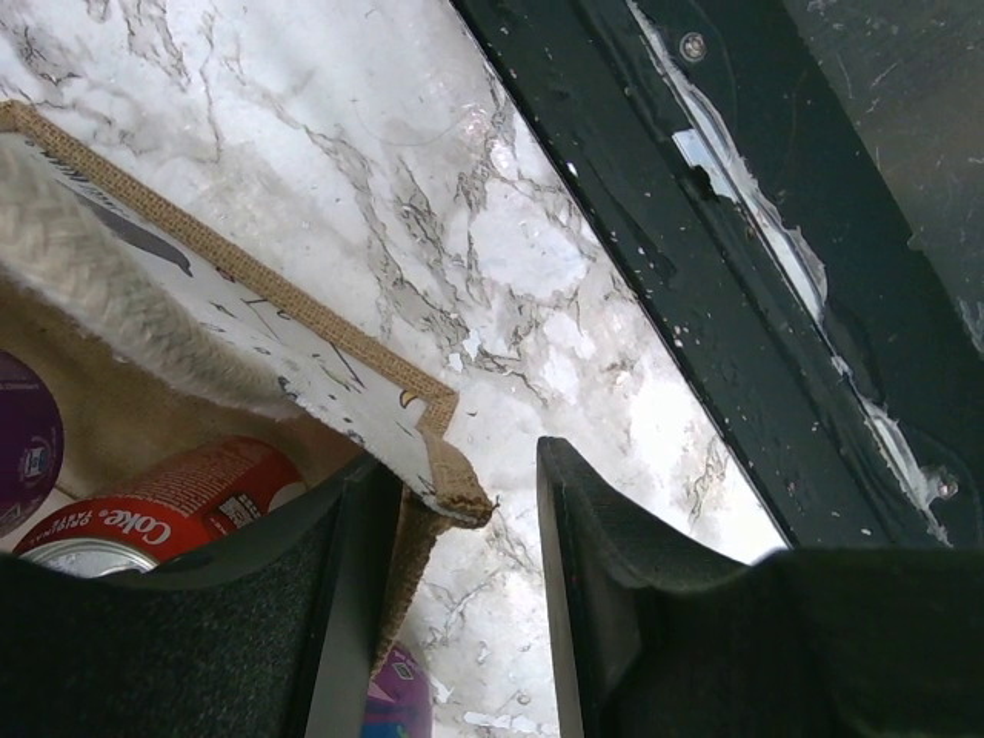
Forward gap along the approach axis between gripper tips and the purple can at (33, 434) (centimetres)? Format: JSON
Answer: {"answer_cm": 2.4}
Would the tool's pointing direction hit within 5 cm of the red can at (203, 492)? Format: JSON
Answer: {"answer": false}
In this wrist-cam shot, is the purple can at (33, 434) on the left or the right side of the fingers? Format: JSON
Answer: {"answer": "left"}
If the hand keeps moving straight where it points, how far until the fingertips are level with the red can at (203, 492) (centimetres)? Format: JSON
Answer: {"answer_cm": 1.2}
